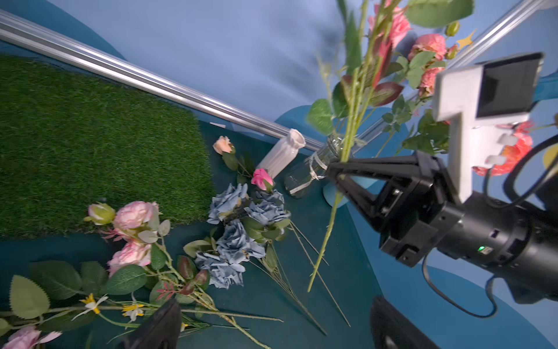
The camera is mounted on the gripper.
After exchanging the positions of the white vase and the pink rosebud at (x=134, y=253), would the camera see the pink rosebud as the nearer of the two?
no
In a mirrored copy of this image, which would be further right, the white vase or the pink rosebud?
the pink rosebud
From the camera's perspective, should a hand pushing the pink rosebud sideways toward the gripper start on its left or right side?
left
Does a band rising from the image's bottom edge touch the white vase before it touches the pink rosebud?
no
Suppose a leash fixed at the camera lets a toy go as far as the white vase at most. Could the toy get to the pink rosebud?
yes
